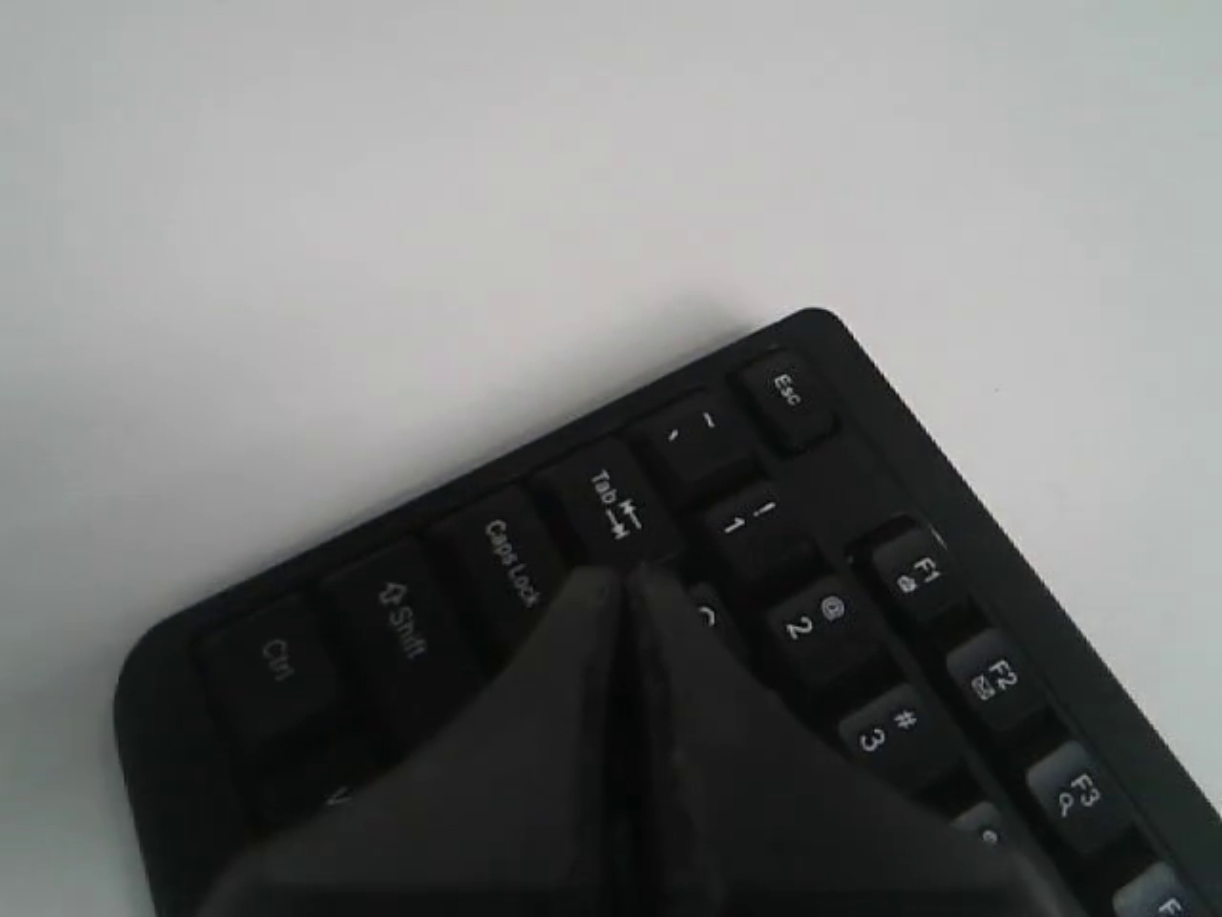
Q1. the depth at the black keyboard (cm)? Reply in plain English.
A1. 15.9 centimetres or so.

